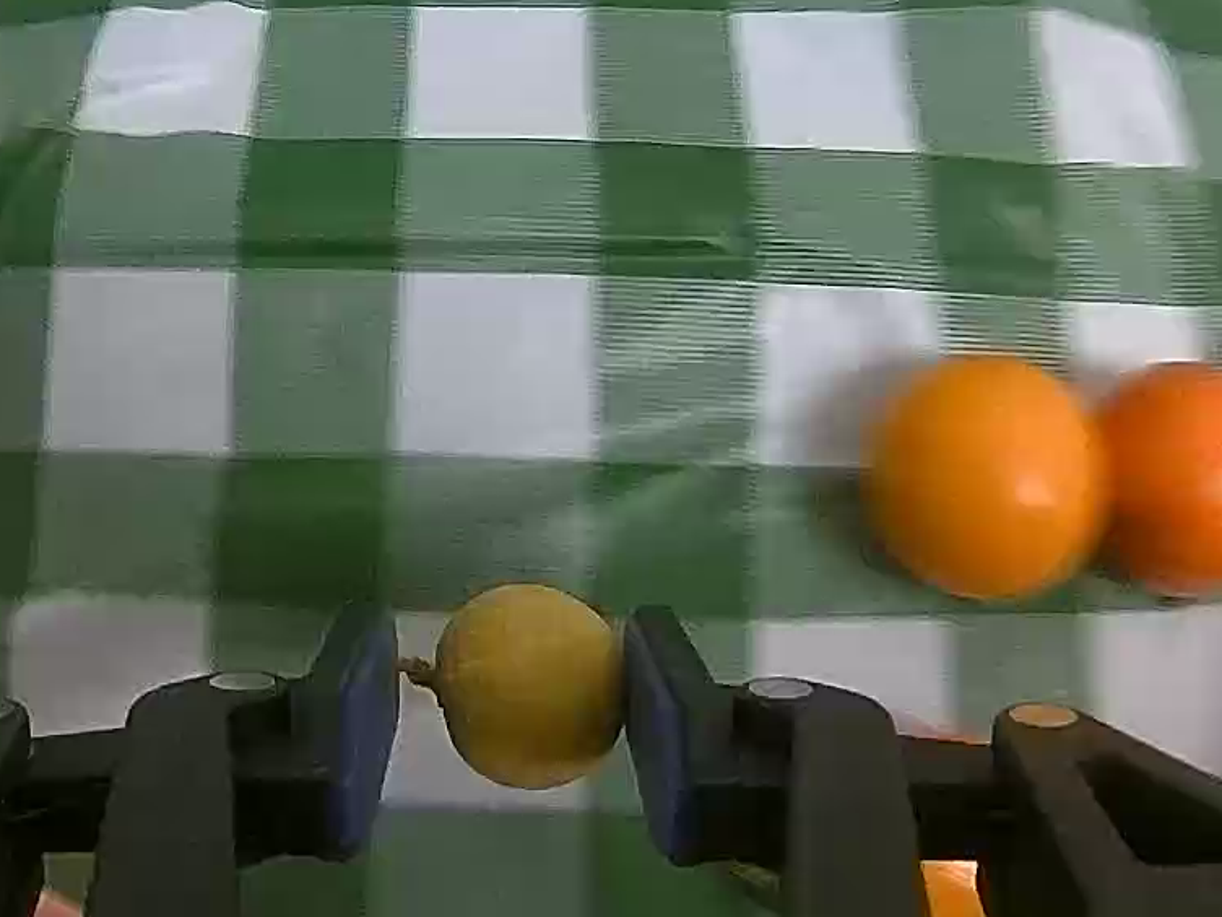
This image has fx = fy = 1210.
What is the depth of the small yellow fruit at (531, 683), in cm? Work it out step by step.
Physical span ~ 2.4 cm
Edges: (479, 597), (586, 772)
Span in the image = sqrt((586 - 479)**2 + (772 - 597)**2) = 205 px
Distance from the camera = focal length * physical span / span in the image = 1210 * 2.4 / 205 = 14.2 cm
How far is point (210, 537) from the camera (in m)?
0.191
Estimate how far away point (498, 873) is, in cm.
17.5
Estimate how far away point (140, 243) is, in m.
0.204
